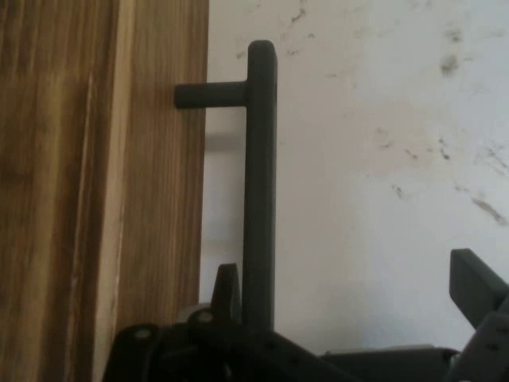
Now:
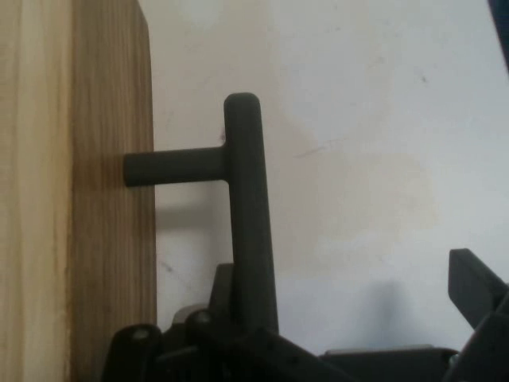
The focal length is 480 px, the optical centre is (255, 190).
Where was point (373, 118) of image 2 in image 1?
out of view
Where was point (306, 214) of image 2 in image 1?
out of view
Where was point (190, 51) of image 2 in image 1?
out of view
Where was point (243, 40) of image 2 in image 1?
out of view
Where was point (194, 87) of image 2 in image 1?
out of view
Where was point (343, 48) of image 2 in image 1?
out of view
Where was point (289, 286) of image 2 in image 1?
out of view
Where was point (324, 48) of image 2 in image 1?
out of view
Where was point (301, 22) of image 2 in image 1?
out of view
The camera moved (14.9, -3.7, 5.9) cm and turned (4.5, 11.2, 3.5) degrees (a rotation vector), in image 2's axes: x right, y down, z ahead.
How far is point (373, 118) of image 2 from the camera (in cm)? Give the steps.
In image 1: out of view, so can't triangulate
Depth by eye ≈ 26.3 cm
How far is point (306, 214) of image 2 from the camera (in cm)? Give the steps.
In image 1: out of view, so can't triangulate
Depth by eye ≈ 25.1 cm
